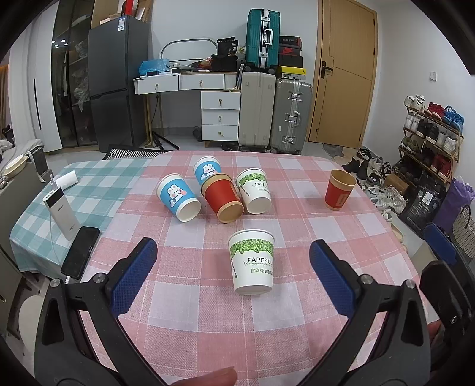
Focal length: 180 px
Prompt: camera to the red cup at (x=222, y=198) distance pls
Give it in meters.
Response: 0.379 m

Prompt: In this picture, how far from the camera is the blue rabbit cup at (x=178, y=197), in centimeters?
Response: 37.2 cm

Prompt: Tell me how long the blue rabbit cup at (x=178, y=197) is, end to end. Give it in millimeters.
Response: 117 mm

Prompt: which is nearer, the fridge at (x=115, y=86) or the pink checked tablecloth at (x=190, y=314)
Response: The pink checked tablecloth

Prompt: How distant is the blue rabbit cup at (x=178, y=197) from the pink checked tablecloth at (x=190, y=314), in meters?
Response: 0.234 m

